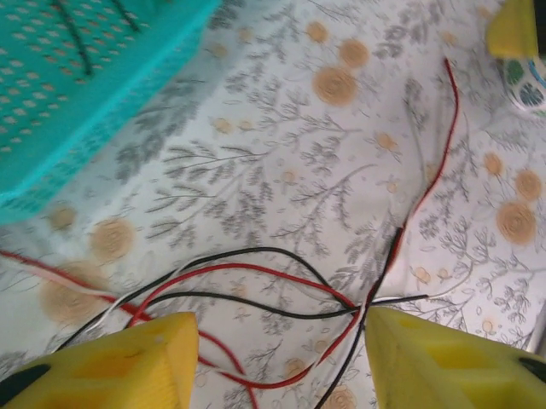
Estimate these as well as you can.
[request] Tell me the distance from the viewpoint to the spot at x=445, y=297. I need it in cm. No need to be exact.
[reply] Somewhere near 27 cm.
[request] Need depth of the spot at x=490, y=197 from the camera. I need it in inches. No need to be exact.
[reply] The depth is 12 in.
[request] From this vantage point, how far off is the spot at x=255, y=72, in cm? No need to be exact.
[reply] The spot at x=255, y=72 sits about 28 cm away.
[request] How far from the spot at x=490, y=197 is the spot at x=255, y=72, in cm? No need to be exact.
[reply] Around 23 cm.
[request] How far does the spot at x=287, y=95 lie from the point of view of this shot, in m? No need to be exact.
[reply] It's roughly 0.28 m from the lens.
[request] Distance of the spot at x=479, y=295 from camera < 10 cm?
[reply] no
